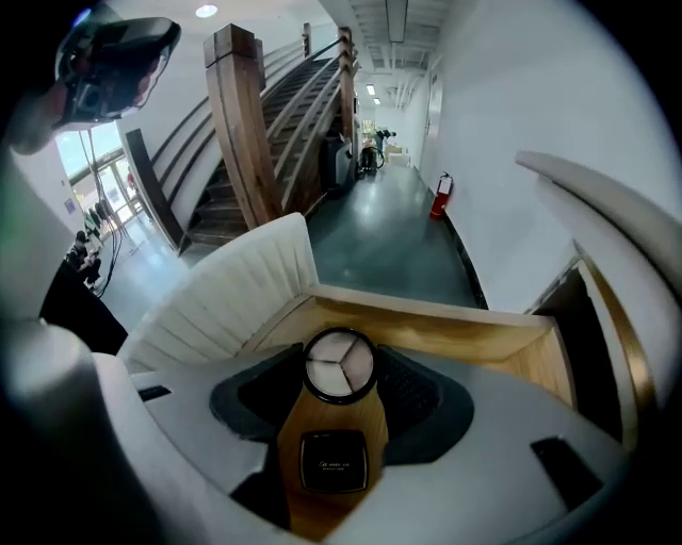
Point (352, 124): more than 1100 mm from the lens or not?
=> Yes
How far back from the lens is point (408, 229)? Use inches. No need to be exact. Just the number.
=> 55
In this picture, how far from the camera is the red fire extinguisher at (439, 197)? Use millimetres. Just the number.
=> 1341
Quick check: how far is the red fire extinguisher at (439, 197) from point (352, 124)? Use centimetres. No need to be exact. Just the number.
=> 157
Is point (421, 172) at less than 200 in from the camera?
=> Yes
